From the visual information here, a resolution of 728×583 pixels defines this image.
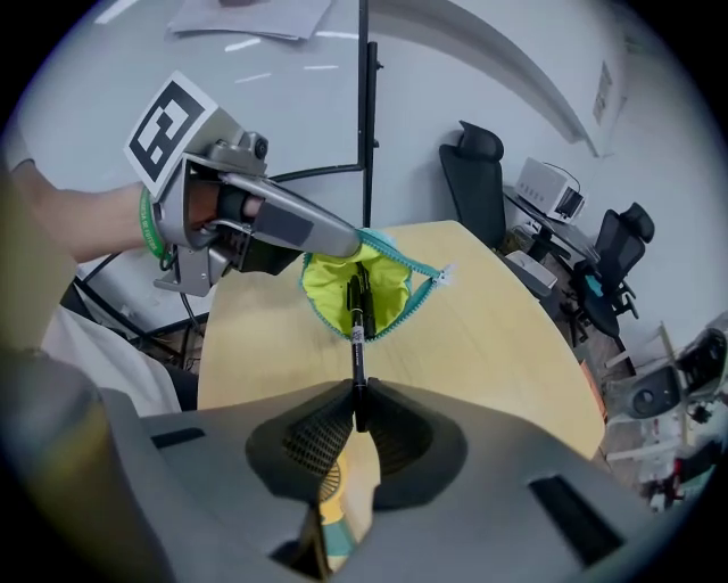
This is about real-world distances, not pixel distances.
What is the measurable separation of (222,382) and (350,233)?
10.41 inches

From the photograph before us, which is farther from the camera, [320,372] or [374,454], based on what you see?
[320,372]

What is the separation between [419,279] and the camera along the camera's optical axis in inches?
11.53

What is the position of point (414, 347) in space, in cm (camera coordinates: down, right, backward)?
(7.1, 6.8, -22.0)

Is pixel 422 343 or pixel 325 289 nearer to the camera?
pixel 325 289

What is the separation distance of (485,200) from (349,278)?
0.956m

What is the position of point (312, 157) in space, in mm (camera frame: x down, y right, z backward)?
(-340, -128, -348)

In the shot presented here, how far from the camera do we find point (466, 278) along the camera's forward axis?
298mm

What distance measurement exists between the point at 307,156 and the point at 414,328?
454 millimetres

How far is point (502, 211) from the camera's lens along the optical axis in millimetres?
766

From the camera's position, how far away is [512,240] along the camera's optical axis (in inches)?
49.48

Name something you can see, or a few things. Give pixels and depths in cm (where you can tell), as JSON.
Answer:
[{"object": "black pen", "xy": [357, 329]}, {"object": "teal pencil pouch", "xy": [328, 292], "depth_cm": 15.0}]

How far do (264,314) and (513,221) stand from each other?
2.036 m

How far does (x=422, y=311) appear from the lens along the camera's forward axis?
0.837 feet

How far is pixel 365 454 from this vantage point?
144 millimetres

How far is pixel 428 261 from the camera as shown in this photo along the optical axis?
32.5cm

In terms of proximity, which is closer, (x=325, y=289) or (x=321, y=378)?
(x=325, y=289)

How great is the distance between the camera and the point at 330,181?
648mm
